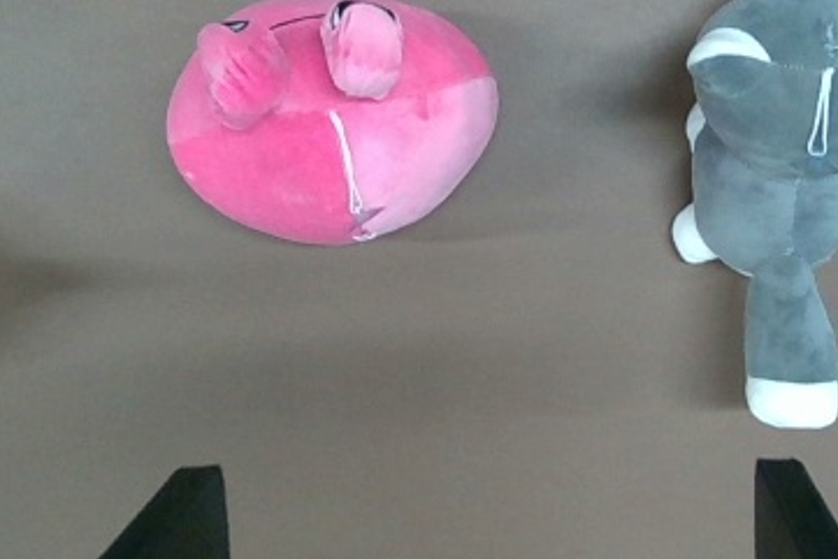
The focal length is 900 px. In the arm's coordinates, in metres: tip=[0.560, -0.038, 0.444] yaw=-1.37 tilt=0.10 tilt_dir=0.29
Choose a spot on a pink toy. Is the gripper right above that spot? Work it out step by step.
Pink toy: at (330, 114)
Spot straight below the gripper: (535, 230)
Offset right in the picture ~ -0.102 m
Offset up in the picture ~ 0.076 m
Picture right, in the arm's axes = (cos(yaw), sin(yaw)) = (cos(-1.37), sin(-1.37)) = (0.199, -0.980)
Picture up, in the arm's axes = (-sin(yaw), cos(yaw)) = (0.980, 0.199)
Move = offset right * picture right + offset up * picture up = -0.102 * (0.199, -0.980) + 0.076 * (0.980, 0.199) = (0.054, 0.115) m
Target = tip + move = (0.560, -0.038) + (0.054, 0.115) = (0.614, 0.077) m
Distance to move = sqrt(0.054**2 + 0.115**2) = 0.127 m
Lined up (within 0.02 m)? 0.127 >= 0.02, so no
